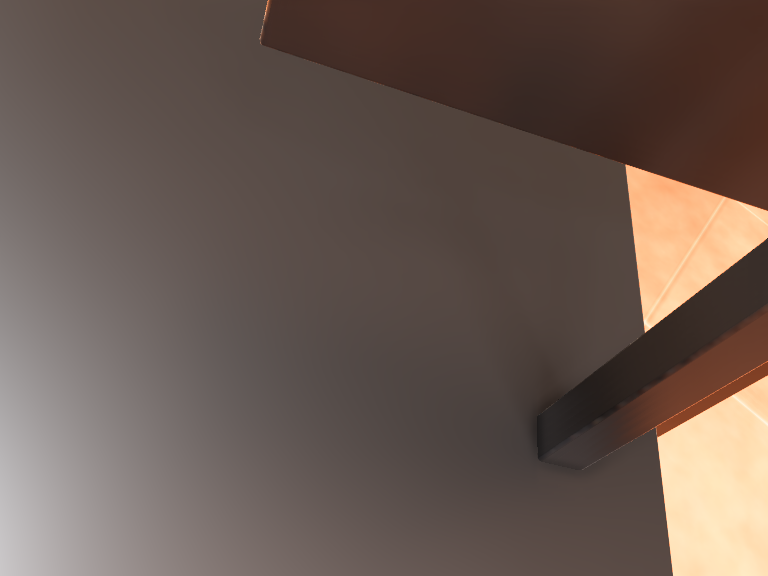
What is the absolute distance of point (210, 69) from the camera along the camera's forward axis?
1.382 ft

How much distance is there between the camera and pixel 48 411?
0.968 feet

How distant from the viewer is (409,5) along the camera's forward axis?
25.4 centimetres

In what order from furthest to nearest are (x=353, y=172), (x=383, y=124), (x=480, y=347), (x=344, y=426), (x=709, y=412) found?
(x=709, y=412) → (x=383, y=124) → (x=353, y=172) → (x=480, y=347) → (x=344, y=426)

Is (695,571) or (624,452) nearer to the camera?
(624,452)

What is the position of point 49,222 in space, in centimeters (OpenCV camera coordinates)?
(-15.6, -3.1, 33.9)

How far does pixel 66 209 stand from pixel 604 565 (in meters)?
0.303

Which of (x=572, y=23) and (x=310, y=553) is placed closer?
(x=572, y=23)

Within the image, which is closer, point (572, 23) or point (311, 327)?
point (572, 23)

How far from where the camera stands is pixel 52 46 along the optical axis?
0.394 metres

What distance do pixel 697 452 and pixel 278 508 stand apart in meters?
0.857

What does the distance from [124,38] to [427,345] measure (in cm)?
24.5

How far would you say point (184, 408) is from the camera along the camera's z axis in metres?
0.313

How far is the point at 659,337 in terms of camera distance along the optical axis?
28.3 centimetres

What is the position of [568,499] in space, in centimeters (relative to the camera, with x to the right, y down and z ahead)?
(8.9, 10.2, 34.9)

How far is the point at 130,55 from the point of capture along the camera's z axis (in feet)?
1.337

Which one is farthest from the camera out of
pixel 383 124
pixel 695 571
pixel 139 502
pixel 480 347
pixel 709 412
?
pixel 709 412

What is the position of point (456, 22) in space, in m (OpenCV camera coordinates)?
(0.026, -0.094, 0.257)

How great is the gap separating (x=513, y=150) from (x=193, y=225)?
215mm

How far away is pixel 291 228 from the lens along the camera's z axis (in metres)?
0.380

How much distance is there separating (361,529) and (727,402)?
91.9 cm

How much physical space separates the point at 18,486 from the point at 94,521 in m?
0.032

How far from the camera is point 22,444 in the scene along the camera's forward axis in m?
0.286
